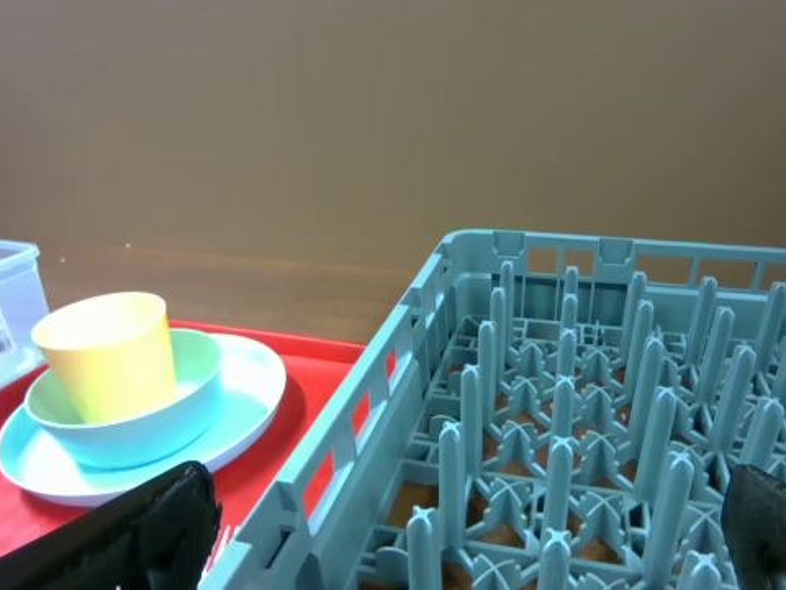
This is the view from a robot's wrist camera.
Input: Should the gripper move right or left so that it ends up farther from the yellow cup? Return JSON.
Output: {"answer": "right"}
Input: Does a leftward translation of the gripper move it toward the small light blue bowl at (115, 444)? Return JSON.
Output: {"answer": true}
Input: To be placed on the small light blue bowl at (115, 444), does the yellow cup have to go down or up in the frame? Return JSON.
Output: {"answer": "down"}
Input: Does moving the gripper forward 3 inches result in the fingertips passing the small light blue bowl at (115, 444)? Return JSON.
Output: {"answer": false}
